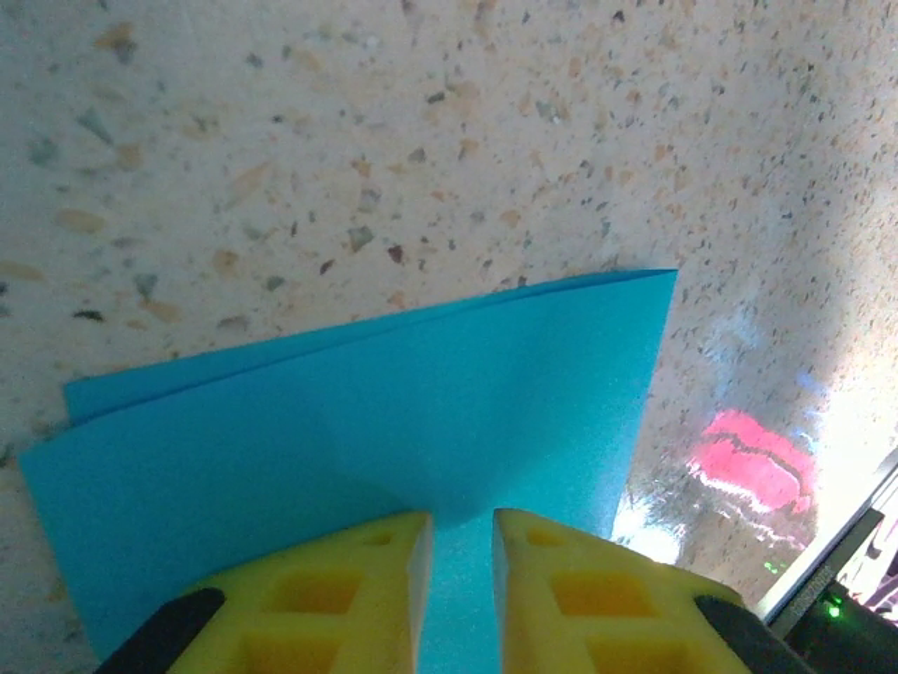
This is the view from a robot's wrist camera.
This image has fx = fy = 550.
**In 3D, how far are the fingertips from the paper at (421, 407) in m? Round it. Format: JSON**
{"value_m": 0.03}

